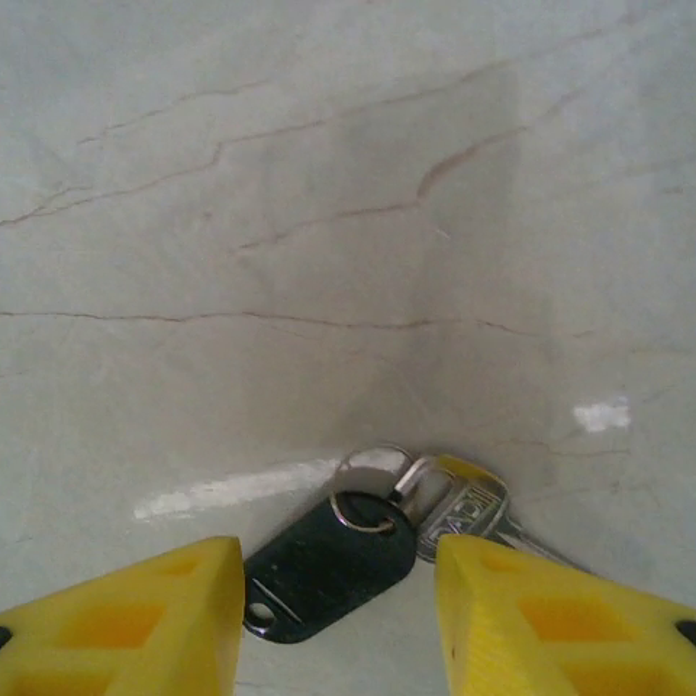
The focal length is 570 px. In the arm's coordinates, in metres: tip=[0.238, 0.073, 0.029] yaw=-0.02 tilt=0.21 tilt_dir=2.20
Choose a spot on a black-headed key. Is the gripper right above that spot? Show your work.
Black-headed key: pixel (328, 566)
Going straight down, the gripper lands at: (345, 518)
Error right in the image ≈ -0.004 m
Error up in the image ≈ -0.011 m
Image right, in the arm's axes = (cos(yaw), sin(yaw)) = (cos(-0.02), sin(-0.02)) = (1.000, -0.020)
Image up, in the arm's axes = (-sin(yaw), cos(yaw)) = (0.020, 1.000)
Move = error right * image right + error up * image up = -0.004 * (1.000, -0.020) + (-0.011) * (0.020, 1.000) = (-0.004, -0.011) m
Goal = tip + move = (0.238, 0.073) + (-0.004, -0.011) = (0.234, 0.062) m
Length of the move = sqrt((-0.004)^2 + (-0.011)^2) = 0.012 m
Lined up (within 0.02 m)? 0.012 < 0.02, so yes
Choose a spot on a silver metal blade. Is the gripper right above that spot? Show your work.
Silver metal blade: pixel (524, 538)
Going straight down, the gripper lands at: (345, 518)
Error right in the image ≈ 0.033 m
Error up in the image ≈ -0.006 m
Image right, in the arm's axes = (cos(yaw), sin(yaw)) = (cos(-0.02), sin(-0.02)) = (1.000, -0.020)
Image up, in the arm's axes = (-sin(yaw), cos(yaw)) = (0.020, 1.000)
Move = error right * image right + error up * image up = 0.033 * (1.000, -0.020) + (-0.006) * (0.020, 1.000) = (0.033, -0.007) m
Goal = tip + move = (0.238, 0.073) + (0.033, -0.007) = (0.271, 0.066) m
Length of the move = sqrt(0.033^2 + (-0.007)^2) = 0.034 m
Lined up (within 0.02 m)? 0.034 >= 0.02, so no
